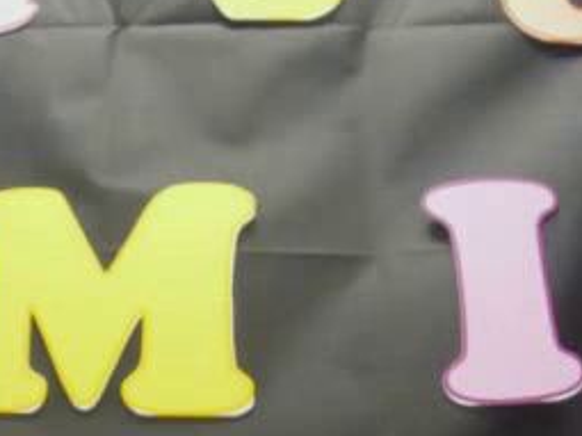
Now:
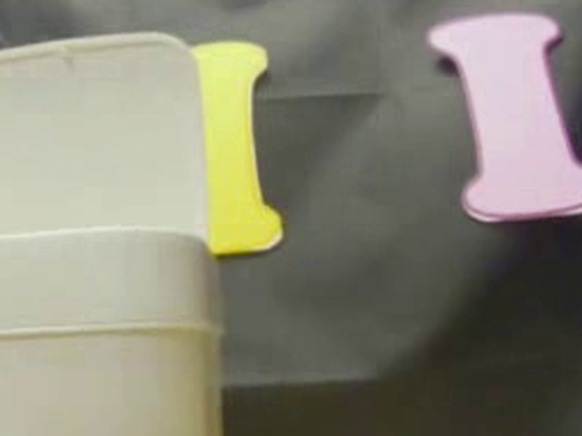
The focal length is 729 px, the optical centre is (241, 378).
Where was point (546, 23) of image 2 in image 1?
[544, 194]
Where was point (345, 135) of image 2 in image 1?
[329, 300]
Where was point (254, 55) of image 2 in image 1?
[241, 200]
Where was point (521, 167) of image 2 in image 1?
[505, 351]
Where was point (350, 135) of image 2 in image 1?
[334, 300]
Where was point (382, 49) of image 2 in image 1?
[373, 205]
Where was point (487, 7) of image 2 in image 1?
[486, 171]
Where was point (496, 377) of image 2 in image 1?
out of view
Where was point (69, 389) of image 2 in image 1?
out of view
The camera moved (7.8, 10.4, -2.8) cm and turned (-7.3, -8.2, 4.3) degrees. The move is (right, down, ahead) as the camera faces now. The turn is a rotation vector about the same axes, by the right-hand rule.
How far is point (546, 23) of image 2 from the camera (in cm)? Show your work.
Match in image 1: (544, 194)
Lens distortion: too large to triangulate
Depth: about 72.7 cm
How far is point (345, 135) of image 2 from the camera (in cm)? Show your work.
Match in image 1: (329, 300)
Lens distortion: too large to triangulate
Depth: about 80.6 cm
